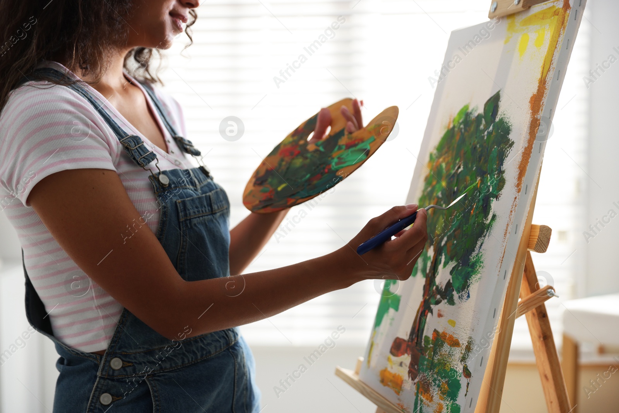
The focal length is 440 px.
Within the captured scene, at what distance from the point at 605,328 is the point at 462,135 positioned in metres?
1.01

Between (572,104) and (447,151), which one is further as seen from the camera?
(572,104)

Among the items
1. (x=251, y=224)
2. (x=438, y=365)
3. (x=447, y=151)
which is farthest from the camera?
(x=251, y=224)

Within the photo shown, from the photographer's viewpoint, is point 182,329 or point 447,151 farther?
point 447,151

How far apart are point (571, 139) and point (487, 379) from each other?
133cm

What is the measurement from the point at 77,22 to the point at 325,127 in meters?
0.52

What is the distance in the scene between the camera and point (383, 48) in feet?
5.47

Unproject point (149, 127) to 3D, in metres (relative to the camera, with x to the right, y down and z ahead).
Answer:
(-0.33, -0.16, 0.90)

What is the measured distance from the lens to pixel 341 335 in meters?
1.77

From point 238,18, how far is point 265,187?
1.01 meters

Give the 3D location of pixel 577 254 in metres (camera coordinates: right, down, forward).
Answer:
(1.05, 0.19, 1.71)

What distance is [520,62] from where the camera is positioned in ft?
2.40

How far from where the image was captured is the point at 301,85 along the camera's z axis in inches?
67.1

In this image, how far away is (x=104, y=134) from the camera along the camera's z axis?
665 millimetres

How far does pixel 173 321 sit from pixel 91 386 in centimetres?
22

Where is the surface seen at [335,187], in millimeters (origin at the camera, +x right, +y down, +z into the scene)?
(102, -74, 1730)

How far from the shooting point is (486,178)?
74 cm

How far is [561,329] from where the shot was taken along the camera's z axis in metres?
1.67

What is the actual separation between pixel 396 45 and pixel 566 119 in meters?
0.72

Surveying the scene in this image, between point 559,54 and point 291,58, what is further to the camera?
point 291,58

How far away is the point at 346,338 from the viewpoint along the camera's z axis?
1.77 m

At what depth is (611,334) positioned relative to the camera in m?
1.40

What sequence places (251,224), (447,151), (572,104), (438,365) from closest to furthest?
(438,365) < (447,151) < (251,224) < (572,104)
